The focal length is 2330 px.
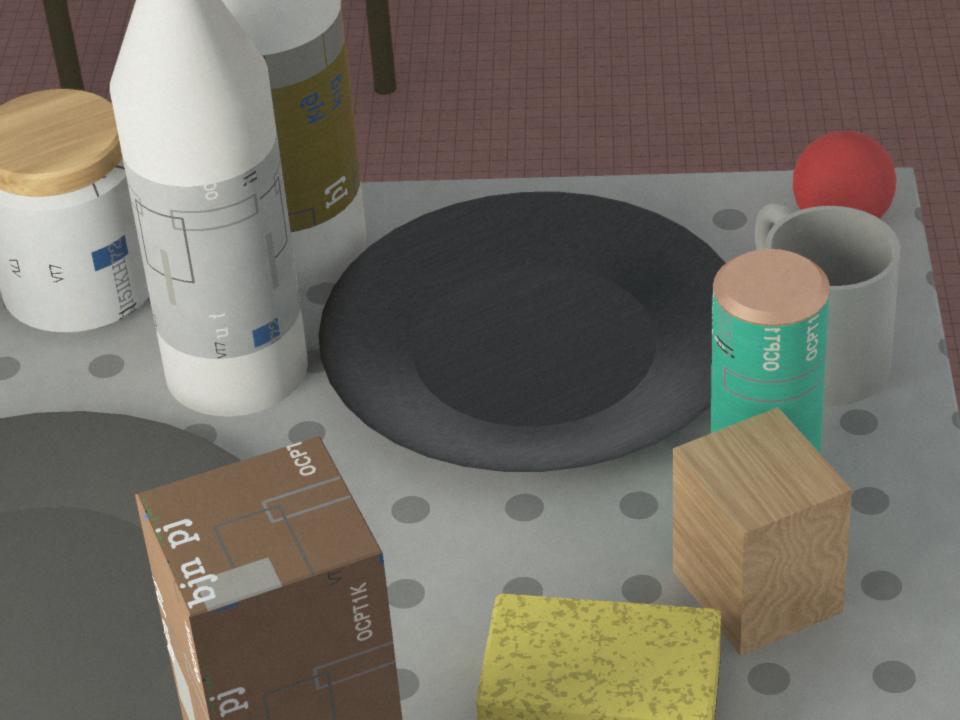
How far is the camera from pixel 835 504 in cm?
103.7

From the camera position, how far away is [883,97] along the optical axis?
2844 millimetres

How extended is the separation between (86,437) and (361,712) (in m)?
0.330

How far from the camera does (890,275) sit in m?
1.154

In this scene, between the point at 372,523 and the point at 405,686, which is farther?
the point at 372,523

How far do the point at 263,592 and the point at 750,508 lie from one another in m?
0.269

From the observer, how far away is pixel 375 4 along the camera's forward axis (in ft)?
9.247

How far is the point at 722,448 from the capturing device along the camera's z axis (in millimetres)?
1060

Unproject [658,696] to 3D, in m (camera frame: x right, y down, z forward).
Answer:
(0.077, 0.146, 1.011)

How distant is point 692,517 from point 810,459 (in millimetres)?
61

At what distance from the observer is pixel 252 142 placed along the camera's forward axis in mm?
1116

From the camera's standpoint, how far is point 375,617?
34.73 inches

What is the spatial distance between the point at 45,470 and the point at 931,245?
1.632 metres

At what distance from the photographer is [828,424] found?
118.5 cm

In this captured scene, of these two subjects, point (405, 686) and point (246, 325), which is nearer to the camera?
point (405, 686)

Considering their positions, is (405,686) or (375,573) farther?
(405,686)

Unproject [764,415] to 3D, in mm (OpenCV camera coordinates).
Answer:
(131, 26, 1075)
